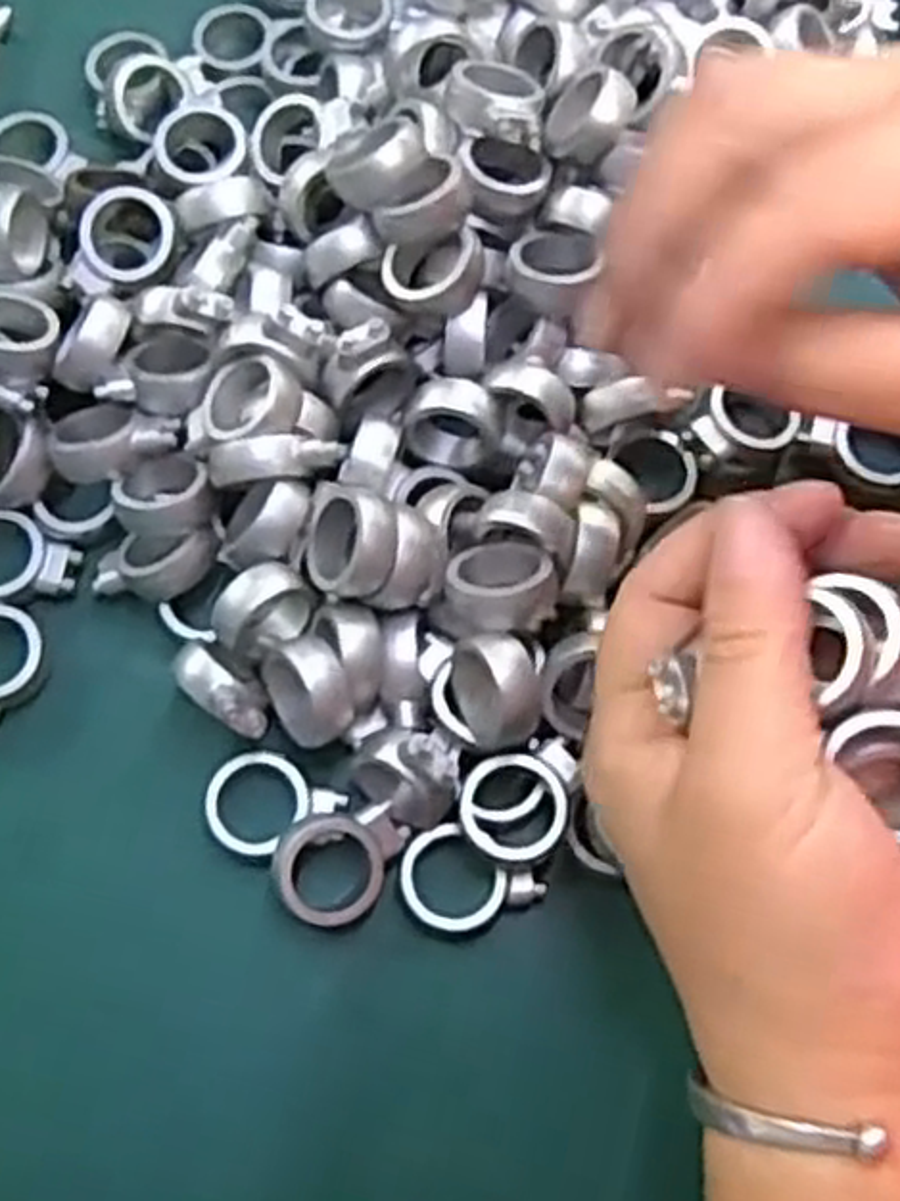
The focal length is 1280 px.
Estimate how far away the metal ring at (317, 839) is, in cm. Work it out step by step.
Edge pixels: (270, 871), (387, 871)
True size ≈ 2.8 cm
Size in the image = 387 − 270 = 117 px
Distance from the camera = focal length × true size / size in the image = 1280 × 2.8 / 117 = 30.6 cm
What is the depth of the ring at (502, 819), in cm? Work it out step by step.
Edge pixels: (457, 808), (571, 808)
True size ≈ 2.8 cm
Size in the image = 571 − 457 = 114 px
Distance from the camera = focal length × true size / size in the image = 1280 × 2.8 / 114 = 31.4 cm
